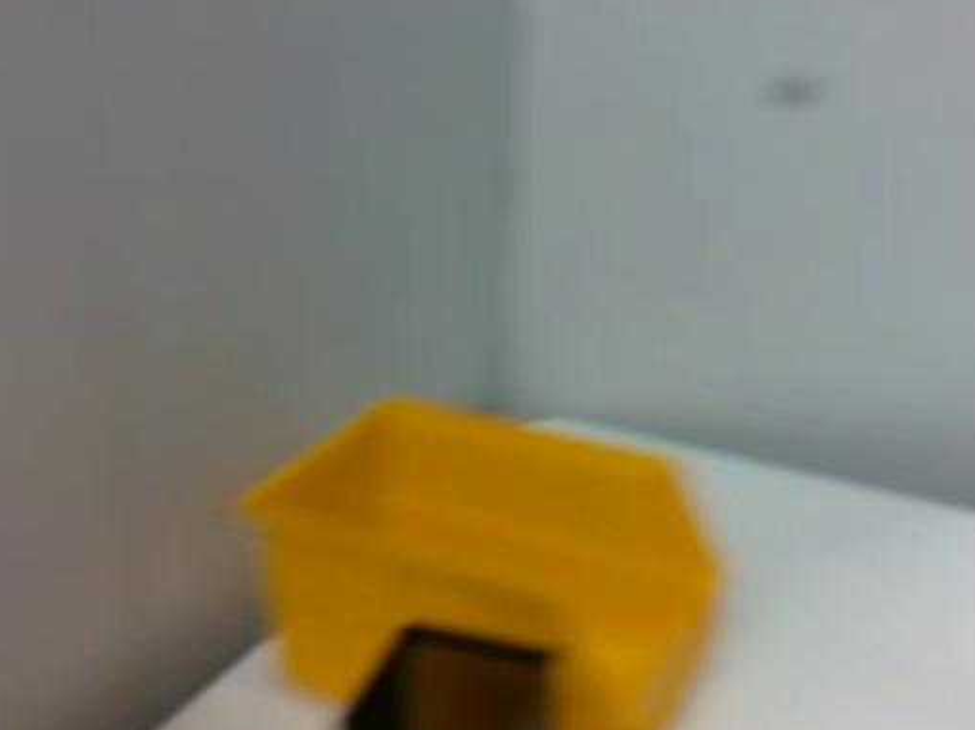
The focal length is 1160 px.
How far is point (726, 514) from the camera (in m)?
0.788
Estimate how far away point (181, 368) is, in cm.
62.3
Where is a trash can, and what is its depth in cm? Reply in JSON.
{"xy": [493, 535], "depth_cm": 67.4}
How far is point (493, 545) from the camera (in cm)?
67.6
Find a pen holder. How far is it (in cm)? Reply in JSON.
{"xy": [447, 729], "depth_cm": 51.9}
